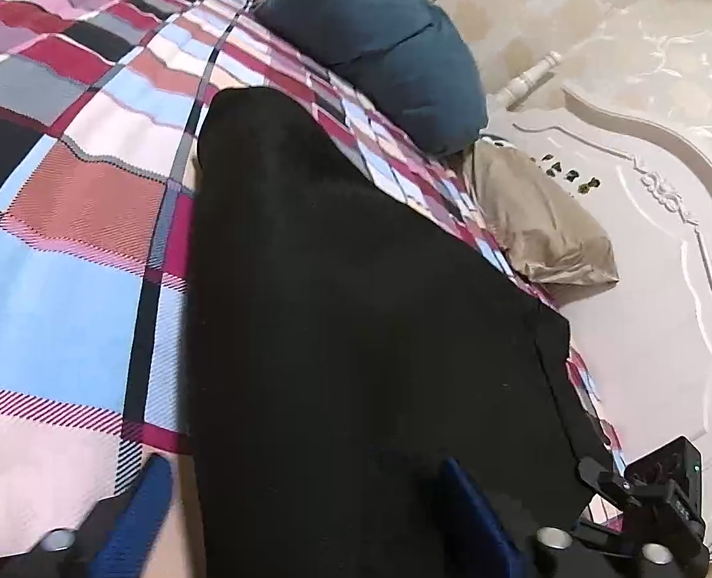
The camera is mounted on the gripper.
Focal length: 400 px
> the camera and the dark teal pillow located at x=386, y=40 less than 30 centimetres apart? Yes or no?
No.
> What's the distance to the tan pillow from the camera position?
74.3 centimetres.
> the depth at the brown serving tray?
No brown serving tray in this image.
